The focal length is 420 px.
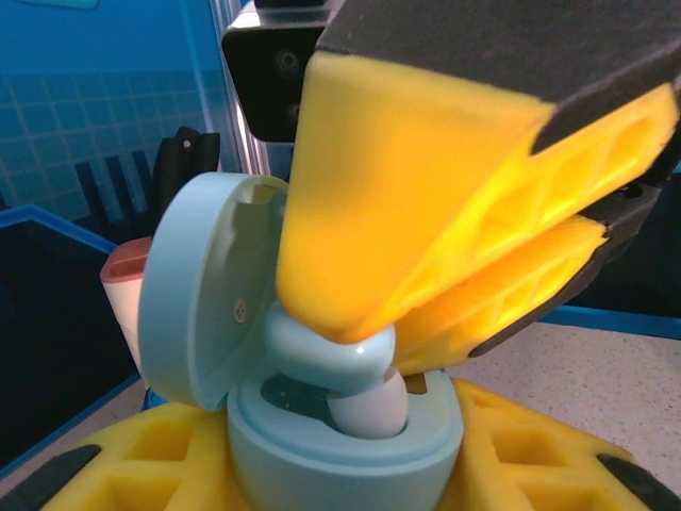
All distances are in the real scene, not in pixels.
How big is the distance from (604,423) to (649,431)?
3.7cm

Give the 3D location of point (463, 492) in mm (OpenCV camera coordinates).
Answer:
(17, 34, 58)

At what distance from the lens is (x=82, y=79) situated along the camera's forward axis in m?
0.524

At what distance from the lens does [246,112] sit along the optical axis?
0.141 metres

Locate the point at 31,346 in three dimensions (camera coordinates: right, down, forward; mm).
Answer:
(-372, 110, 492)

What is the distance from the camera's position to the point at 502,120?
4.4 cm

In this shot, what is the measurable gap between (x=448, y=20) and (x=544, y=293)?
56 millimetres

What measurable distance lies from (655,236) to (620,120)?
24.97 inches

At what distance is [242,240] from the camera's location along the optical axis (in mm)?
70

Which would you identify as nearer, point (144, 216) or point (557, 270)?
point (557, 270)

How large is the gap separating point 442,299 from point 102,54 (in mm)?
641

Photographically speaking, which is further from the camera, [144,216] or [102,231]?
[144,216]

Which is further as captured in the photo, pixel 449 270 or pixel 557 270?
pixel 557 270

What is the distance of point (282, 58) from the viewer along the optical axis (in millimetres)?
125

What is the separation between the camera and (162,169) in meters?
0.431

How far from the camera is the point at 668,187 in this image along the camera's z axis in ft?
1.722

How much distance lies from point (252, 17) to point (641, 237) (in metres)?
0.621

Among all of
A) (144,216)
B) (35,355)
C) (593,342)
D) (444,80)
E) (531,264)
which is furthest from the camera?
(144,216)

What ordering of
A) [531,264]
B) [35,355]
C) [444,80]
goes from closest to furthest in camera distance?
[444,80], [531,264], [35,355]

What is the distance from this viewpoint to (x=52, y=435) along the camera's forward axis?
506 millimetres

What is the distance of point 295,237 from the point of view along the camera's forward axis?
0.056 meters

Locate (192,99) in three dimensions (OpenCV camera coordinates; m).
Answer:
(-0.243, -0.255, 0.676)

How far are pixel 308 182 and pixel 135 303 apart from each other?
0.400 metres
